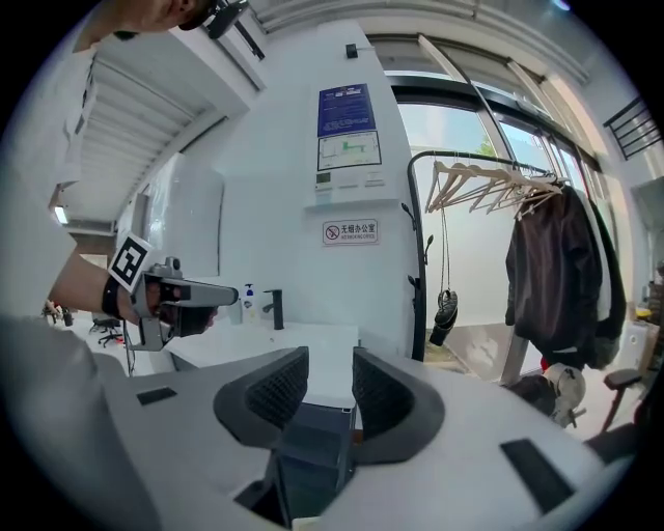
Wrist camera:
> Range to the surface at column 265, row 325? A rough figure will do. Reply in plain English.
Approximately 69cm.
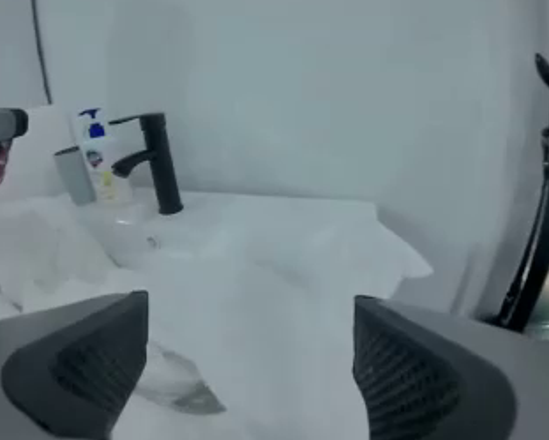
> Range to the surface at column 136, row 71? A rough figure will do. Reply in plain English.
Approximately 45cm.
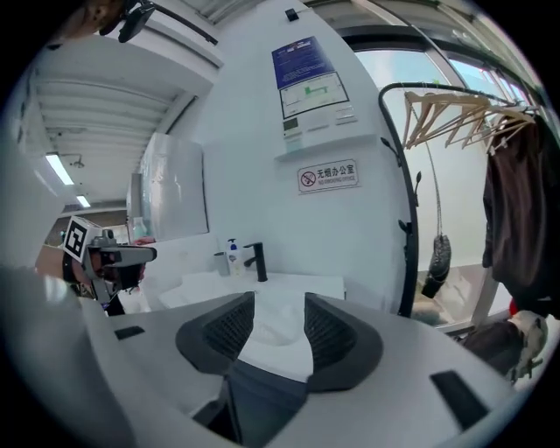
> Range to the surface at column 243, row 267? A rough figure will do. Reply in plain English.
Approximately 64cm.
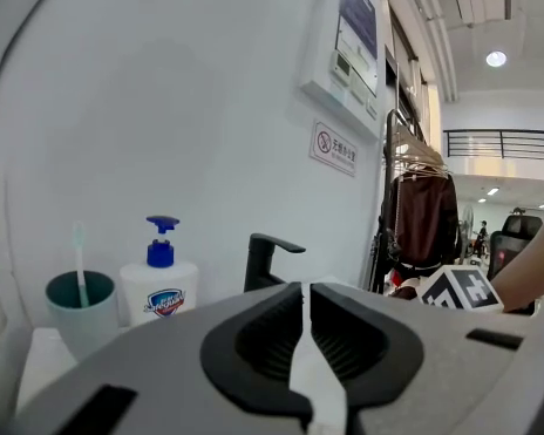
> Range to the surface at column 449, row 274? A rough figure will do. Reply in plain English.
Approximately 13cm.
